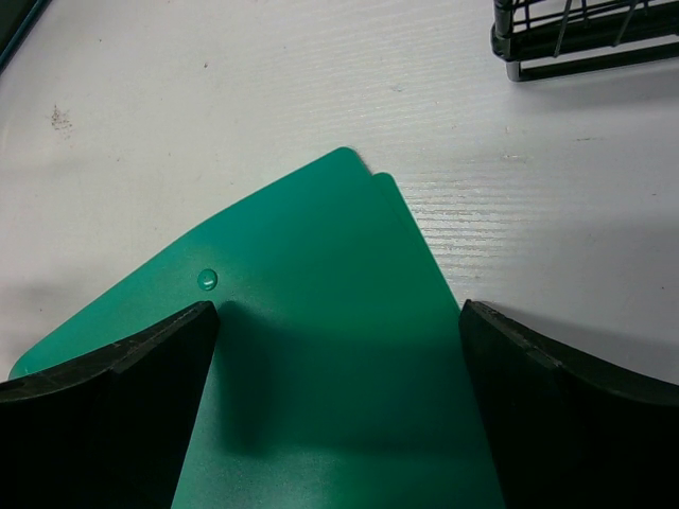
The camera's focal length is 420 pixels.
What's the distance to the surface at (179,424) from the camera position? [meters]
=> Approx. 0.117 meters.
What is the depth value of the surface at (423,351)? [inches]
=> Approx. 5.7 inches.
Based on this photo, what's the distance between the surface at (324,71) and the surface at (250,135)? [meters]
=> Approx. 0.039 meters.
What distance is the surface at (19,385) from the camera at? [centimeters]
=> Approx. 7.5 centimeters.
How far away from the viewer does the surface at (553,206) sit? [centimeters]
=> Approx. 13.1 centimeters.
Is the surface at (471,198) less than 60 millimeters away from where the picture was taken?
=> No.
